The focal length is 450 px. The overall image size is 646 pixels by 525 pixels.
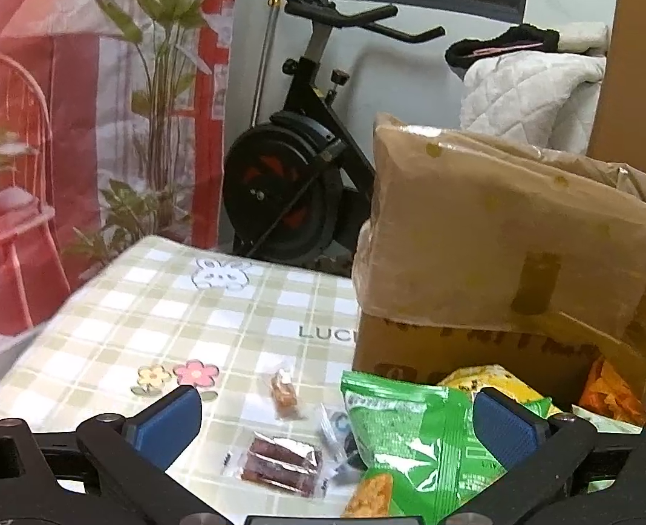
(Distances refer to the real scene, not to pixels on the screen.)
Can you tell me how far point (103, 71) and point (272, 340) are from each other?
0.683 m

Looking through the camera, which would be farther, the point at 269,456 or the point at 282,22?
the point at 282,22

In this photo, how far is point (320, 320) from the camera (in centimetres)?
47.4

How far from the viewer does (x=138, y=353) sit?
390 millimetres

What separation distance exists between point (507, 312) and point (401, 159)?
0.430ft

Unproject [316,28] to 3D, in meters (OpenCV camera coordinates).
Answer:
(-0.025, -0.652, 1.131)

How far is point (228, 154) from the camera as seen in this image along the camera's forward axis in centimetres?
143.2

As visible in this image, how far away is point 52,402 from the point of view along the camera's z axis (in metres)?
0.314

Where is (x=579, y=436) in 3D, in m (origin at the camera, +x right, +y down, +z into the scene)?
(0.054, 0.037, 0.079)

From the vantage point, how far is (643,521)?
0.047 meters

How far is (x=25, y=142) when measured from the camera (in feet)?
2.210

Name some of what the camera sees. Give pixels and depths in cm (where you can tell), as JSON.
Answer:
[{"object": "small brown candy", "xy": [282, 392], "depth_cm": 35.4}, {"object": "green chip bag", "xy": [411, 450]}, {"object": "exercise bike", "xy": [302, 166], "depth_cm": 127.9}, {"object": "cardboard box", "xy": [520, 262], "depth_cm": 28.3}, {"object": "table", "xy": [151, 317], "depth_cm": 44.1}, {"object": "dark red bar", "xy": [278, 459], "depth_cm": 30.3}]

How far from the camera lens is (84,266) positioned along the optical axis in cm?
88.3

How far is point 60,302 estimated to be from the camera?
33.33 inches

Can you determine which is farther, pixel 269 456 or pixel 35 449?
pixel 269 456

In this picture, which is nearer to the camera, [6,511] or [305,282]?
[6,511]

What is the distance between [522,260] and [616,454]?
0.740 ft

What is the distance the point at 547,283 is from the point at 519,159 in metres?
0.087
